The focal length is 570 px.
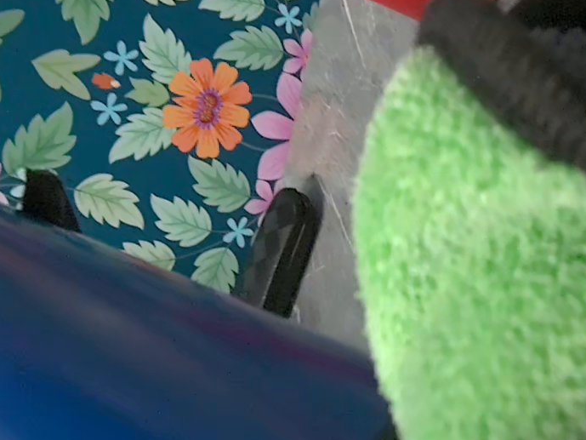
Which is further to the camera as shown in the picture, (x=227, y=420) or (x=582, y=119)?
(x=227, y=420)

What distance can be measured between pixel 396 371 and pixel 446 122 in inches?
1.11

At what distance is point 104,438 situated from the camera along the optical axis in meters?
0.12

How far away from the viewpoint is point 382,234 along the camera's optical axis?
72mm

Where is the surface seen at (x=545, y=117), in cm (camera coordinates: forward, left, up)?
(5.6, -2.7, 1.0)

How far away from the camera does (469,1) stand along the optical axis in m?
0.07

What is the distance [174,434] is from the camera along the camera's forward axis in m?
0.12

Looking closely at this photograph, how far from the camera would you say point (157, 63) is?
697 millimetres

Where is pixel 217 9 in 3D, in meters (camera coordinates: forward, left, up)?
(0.708, 0.080, 0.230)

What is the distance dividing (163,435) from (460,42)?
87mm

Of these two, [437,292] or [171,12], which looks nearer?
[437,292]

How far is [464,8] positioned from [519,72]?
0.01 metres

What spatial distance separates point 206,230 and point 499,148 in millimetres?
696

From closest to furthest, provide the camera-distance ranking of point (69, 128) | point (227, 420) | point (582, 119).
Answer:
point (582, 119)
point (227, 420)
point (69, 128)

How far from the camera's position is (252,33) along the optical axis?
28.52 inches

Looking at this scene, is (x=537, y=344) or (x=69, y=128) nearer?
(x=537, y=344)

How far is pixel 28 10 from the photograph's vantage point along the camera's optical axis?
652mm

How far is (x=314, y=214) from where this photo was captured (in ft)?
1.87

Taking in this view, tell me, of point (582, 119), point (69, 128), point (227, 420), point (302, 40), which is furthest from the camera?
point (302, 40)

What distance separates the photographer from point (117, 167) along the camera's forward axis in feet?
2.30

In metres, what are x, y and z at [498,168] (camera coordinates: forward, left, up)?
(0.059, -0.022, 0.005)

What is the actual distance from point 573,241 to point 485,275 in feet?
0.03

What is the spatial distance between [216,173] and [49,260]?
1.868 ft
